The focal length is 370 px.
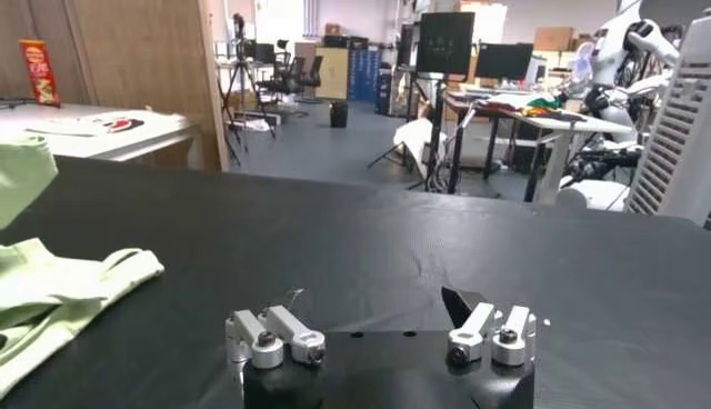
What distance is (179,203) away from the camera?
0.547 meters

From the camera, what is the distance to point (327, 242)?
45.9cm

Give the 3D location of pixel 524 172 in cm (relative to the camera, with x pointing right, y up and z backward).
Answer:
(164.1, 36.6, -357.0)

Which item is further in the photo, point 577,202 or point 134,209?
point 577,202

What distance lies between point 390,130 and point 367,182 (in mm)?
2256

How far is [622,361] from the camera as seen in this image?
0.297m

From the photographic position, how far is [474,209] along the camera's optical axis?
0.579m

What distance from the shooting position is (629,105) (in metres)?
2.198

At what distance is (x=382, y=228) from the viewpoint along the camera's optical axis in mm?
501

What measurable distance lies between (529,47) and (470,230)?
12.067ft

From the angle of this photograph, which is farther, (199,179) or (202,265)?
(199,179)

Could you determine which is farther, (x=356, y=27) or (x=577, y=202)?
(x=356, y=27)

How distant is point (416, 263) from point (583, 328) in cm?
17.3

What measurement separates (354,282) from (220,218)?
0.235 meters

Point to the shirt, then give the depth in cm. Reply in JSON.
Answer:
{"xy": [56, 295], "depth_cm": 29.2}

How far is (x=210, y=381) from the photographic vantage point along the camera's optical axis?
0.264m

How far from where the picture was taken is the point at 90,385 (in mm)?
257

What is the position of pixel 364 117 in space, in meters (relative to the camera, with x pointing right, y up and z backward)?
(0.126, 1.557, -6.139)
